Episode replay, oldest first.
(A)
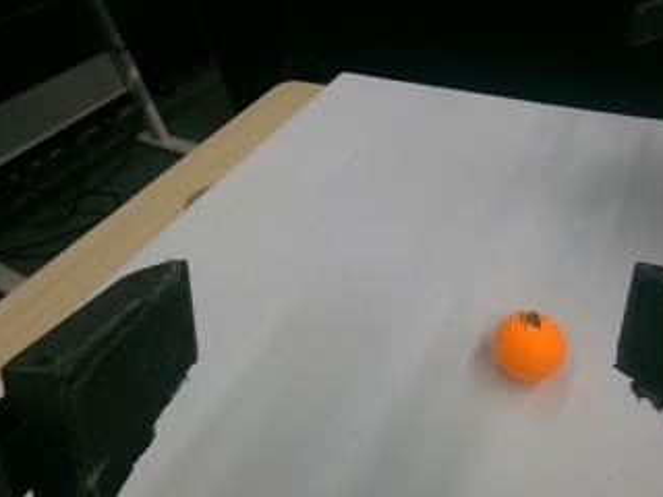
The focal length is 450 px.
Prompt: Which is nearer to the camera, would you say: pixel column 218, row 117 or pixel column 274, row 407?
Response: It looks like pixel column 274, row 407 is nearer.

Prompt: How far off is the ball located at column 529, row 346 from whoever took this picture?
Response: That's 9.3 in.

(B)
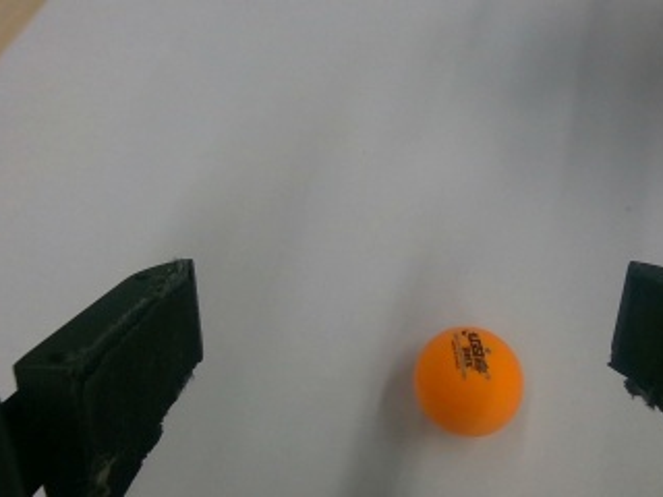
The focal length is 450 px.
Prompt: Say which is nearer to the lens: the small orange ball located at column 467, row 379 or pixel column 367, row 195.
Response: The small orange ball located at column 467, row 379 is closer.

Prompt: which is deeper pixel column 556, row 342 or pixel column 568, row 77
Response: The more distant is pixel column 568, row 77.

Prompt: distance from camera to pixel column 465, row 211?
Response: Roughly 8.7 in.

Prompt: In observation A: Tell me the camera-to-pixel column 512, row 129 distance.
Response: About 17.3 in from the camera.

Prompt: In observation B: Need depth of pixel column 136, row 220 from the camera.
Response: Pixel column 136, row 220 sits about 9.4 in away.

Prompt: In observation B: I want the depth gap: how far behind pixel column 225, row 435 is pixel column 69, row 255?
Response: Pixel column 69, row 255 is farther by 1.8 in.

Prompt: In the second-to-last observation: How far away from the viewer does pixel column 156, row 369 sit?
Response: I'd estimate 2.9 in.

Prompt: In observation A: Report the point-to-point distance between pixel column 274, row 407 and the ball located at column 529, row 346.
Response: 6.1 in or so.

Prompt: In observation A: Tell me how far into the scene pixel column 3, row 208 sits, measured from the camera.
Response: It's 68.4 in away.

